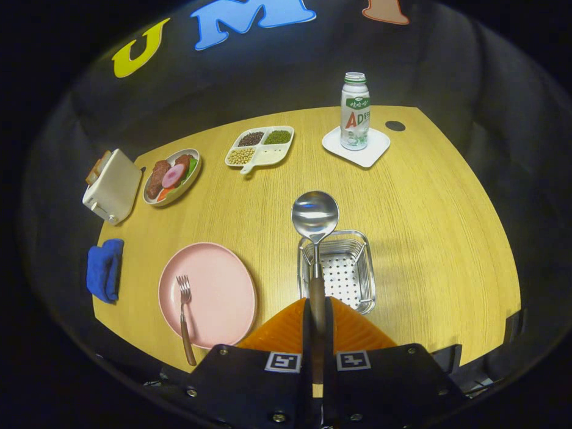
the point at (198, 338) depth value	23.1 centimeters.
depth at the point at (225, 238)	32.8 centimeters.
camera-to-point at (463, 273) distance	19.9 centimeters.
